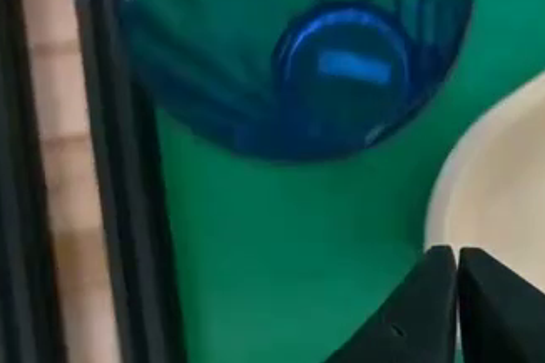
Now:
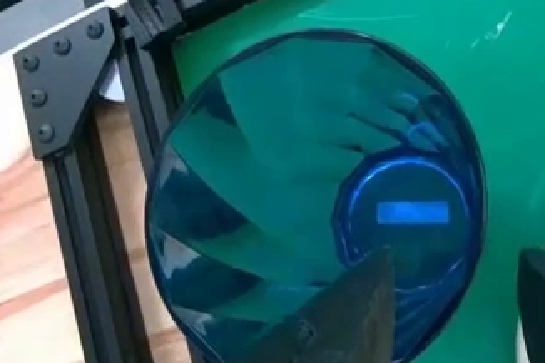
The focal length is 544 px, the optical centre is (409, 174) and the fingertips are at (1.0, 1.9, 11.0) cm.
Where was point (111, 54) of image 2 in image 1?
out of view
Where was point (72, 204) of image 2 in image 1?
out of view
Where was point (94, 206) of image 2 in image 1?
out of view
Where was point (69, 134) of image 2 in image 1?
out of view
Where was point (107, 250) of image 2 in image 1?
[6, 40]
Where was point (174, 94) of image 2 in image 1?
out of view
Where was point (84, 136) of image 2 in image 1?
out of view
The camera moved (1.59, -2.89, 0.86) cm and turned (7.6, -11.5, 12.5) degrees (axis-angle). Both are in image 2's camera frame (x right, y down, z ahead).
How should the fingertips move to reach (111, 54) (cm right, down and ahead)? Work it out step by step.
Match in image 1: out of view, so can't triangulate
Estimated depth ≈ 26.1 cm
Right of the camera ≈ -14.5 cm
Down from the camera ≈ -5.8 cm
From the fingertips = (right, down, depth) - fingertips = (-14.5, -5.8, 26.1) - (1.0, 1.9, 11.0) = (-15.5, -7.7, 15.1) cm
Between the fingers? no
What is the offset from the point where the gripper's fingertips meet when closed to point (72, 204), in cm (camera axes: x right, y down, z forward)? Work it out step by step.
Match in image 1: out of view, so can't triangulate
Estimated depth ≈ 26.1 cm
Right of the camera = (x - centre x) × depth / focal length = (72 - 409) × 26.1 / 544 = -16.2 cm
Down from the camera = (y - centre y) × depth / focal length = (204 - 174) × 26.1 / 544 = 1.4 cm
From the fingertips = (right, down, depth) - fingertips = (-16.2, 1.4, 26.1) - (1.0, 1.9, 11.0) = (-17.2, -0.5, 15.1) cm
Between the fingers? no
